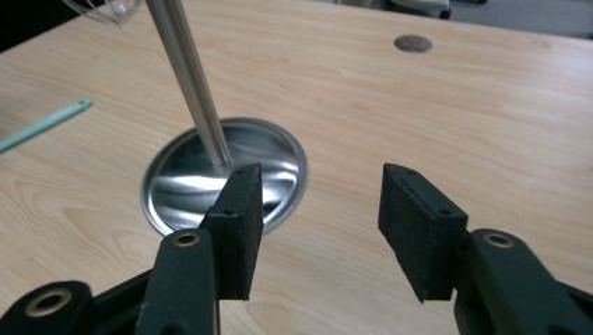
camera to pixel (400, 285) distance pls
(Unit: centimetres) Just the number.
20.0
depth check: pixel (527, 67) vs pixel (395, 219), which is farther
pixel (527, 67)
Which of the two, pixel (480, 306) or pixel (39, 208), is further from the camera?
pixel (39, 208)
Length of the straight line joining pixel (44, 168) and pixel (480, 306) in centimetres? Just the number.
36.4
Range to pixel (44, 168) in centimetres? Just the number.
29.2
